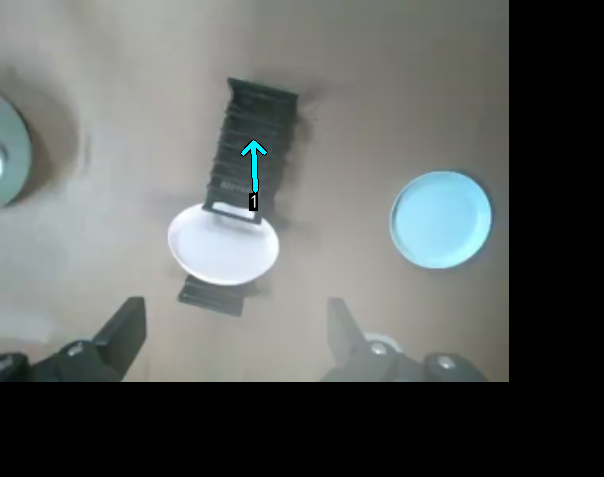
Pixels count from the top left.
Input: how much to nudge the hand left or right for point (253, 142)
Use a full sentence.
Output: Measured sideways from the fingers, the position of point (253, 142) is 0.003 metres to the right.
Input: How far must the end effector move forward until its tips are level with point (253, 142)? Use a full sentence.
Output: Along where the gripper points, the separation between its tips and point (253, 142) is 0.413 metres.
